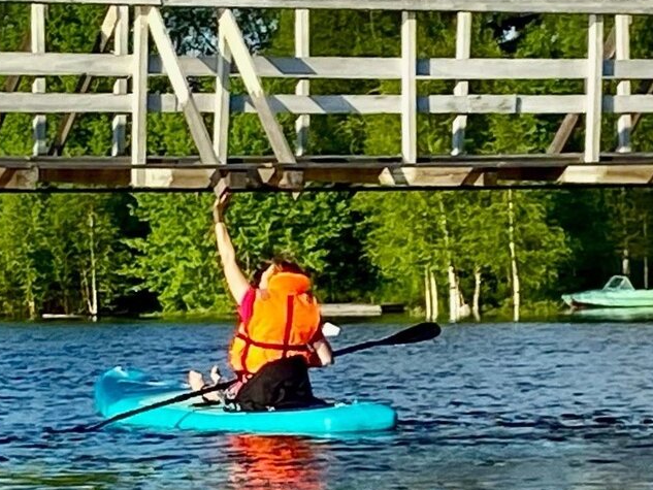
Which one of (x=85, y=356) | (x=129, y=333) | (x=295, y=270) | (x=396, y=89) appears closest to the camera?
(x=295, y=270)

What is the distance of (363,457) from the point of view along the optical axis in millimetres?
24277

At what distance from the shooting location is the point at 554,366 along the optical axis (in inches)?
1696

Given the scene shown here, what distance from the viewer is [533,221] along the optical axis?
76744 millimetres

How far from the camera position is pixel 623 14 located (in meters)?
27.6

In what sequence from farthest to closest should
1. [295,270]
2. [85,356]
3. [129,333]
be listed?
[129,333] > [85,356] > [295,270]

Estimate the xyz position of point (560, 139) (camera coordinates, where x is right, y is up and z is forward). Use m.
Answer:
(2.62, 1.18, 29.18)

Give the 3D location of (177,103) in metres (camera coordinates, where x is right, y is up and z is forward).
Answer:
(-1.50, 1.43, 26.17)

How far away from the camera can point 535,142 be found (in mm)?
74675

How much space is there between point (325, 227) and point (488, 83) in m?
16.0

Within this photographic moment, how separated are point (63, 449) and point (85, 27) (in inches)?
2146

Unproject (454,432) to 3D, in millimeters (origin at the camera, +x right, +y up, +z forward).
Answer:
(1366, -2006, 27813)

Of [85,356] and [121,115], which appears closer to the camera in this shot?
[121,115]

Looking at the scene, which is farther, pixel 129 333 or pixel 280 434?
pixel 129 333

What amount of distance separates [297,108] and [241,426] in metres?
3.28

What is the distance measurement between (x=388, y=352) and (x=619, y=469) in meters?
25.6

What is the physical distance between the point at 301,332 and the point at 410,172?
2.10m

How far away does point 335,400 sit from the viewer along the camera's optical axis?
98.6 feet

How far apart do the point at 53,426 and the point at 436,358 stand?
57.8ft

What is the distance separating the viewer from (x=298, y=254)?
79.3 m

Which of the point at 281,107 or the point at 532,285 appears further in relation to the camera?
the point at 532,285

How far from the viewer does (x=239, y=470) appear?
75.7 feet

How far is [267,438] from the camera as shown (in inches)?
1027
